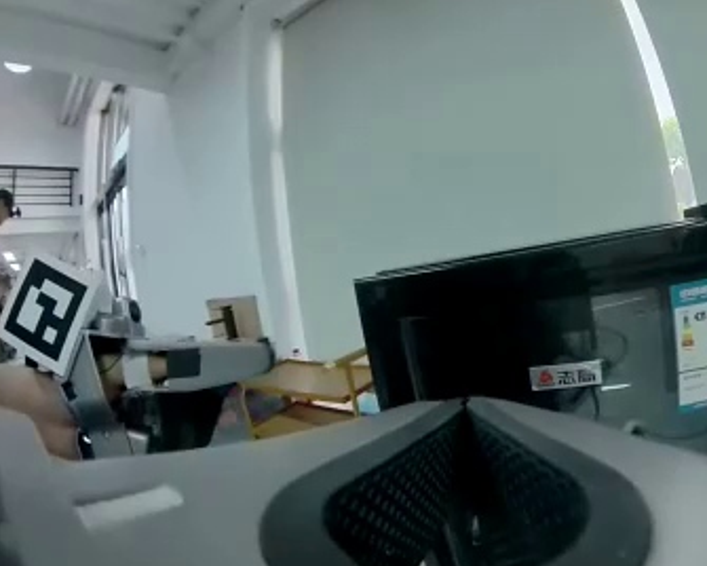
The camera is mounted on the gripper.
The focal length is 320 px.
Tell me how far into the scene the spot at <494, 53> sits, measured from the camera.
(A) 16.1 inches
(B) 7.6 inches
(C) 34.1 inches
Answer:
C
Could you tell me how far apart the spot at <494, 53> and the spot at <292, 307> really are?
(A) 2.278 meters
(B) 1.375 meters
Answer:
B
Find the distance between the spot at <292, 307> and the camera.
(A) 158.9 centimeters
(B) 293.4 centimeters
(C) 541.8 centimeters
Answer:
A
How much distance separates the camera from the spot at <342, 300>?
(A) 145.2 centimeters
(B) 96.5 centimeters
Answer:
A
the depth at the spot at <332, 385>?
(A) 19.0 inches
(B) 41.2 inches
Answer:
B
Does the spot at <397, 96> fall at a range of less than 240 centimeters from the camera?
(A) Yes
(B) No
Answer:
A
